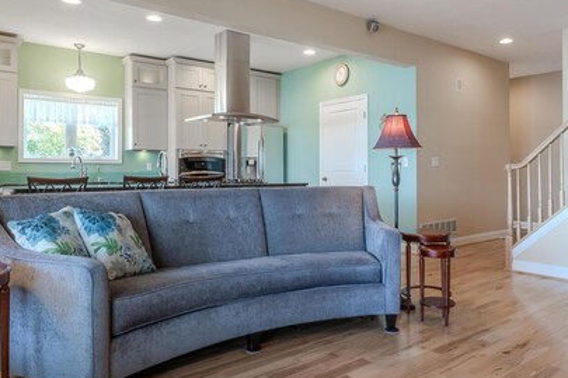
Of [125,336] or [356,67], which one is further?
[356,67]

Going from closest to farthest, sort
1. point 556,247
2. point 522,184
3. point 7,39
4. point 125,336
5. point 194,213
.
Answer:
point 125,336
point 194,213
point 556,247
point 7,39
point 522,184

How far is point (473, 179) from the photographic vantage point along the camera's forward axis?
20.7 ft

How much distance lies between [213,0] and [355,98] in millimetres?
2799

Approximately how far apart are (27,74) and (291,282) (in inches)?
207

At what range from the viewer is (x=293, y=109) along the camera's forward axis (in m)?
7.52

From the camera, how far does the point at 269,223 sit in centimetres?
322

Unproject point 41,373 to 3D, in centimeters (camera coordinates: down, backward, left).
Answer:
(79, -214, 103)

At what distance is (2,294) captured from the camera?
79.2 inches

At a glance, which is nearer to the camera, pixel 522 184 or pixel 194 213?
pixel 194 213

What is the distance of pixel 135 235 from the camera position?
2587 mm

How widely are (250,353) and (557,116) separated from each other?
699 cm

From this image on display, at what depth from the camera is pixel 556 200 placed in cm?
700

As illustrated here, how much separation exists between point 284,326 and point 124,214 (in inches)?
45.1

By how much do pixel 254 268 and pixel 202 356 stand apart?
1.83 ft

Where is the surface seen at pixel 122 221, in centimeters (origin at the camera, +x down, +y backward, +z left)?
(17, -258, 85)

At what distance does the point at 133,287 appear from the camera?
7.39 feet

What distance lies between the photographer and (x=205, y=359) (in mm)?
2616

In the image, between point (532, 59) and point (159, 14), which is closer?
point (159, 14)

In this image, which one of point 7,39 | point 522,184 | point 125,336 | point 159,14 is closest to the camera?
point 125,336

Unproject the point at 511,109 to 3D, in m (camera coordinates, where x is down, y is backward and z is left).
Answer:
(-1.45, -7.97, -4.16)

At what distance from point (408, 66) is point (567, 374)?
4195 mm

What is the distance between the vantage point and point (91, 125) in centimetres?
688
